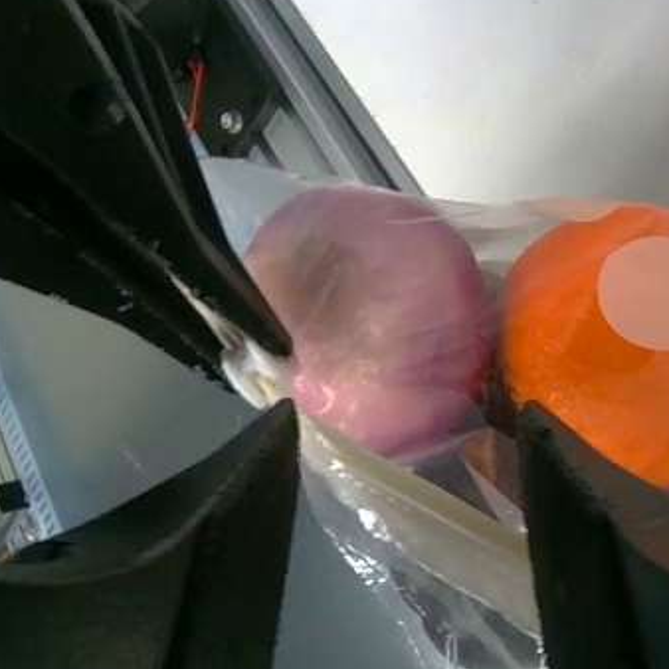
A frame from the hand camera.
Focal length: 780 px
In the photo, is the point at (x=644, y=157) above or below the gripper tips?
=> Above
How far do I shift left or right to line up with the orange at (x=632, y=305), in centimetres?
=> Right 5.1 centimetres
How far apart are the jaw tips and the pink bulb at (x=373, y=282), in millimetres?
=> 47 millimetres
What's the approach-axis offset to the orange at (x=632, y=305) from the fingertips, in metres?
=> 0.031 metres
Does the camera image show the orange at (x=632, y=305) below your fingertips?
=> No
